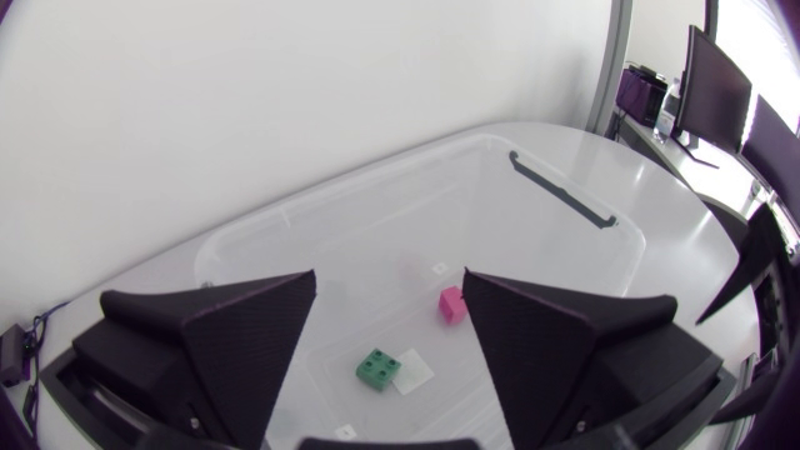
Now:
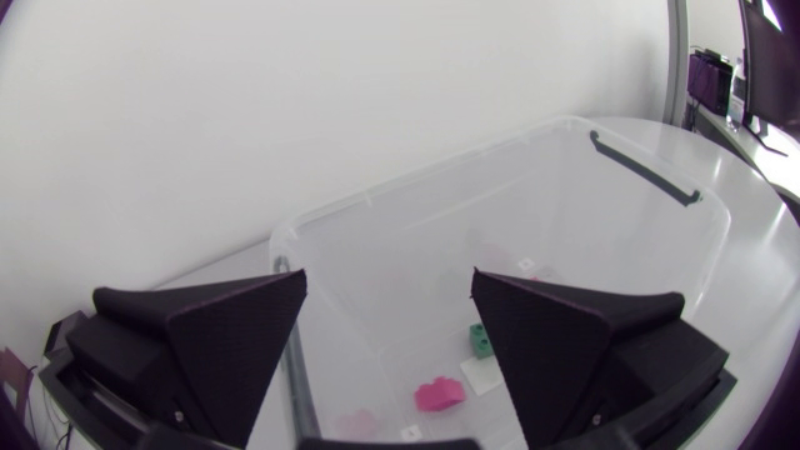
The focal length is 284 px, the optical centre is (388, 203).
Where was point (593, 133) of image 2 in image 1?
[512, 153]
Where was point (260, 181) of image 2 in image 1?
[178, 180]
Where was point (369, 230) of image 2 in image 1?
[289, 248]
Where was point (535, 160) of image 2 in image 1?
[452, 176]
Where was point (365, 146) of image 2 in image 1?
[283, 145]
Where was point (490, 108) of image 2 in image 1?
[410, 110]
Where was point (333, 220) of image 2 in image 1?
[254, 240]
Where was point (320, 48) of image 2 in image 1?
[247, 42]
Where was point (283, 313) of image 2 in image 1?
on the gripper
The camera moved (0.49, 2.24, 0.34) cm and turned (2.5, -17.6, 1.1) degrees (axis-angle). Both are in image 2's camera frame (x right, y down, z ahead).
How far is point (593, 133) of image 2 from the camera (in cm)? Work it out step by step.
Same point in image 1: (512, 153)
Lens distortion: too large to triangulate
Depth ≈ 20.2 cm
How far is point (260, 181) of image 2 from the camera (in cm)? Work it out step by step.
Same point in image 1: (178, 180)
Lens distortion: too large to triangulate
Depth ≈ 42.6 cm
